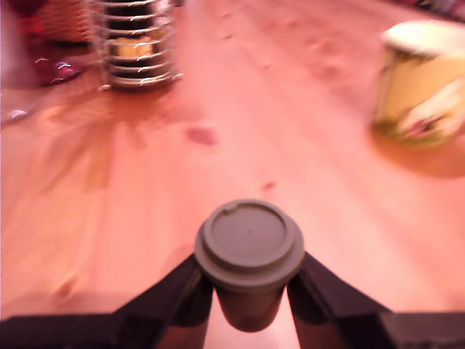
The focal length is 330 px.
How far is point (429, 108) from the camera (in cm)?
25.5
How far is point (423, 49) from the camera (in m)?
0.23
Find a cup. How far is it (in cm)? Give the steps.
Position in the image: (249, 245)
Endpoints: (196, 237), (286, 283)
Size in pixels = √((286 − 196)² + (283 − 237)²) = 101 px
Real size ≈ 3.1 cm
Distance from the camera = focal length × real size / size in pixels = 330 × 3.1 / 101 = 10.1 cm
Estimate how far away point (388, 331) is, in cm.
5.4
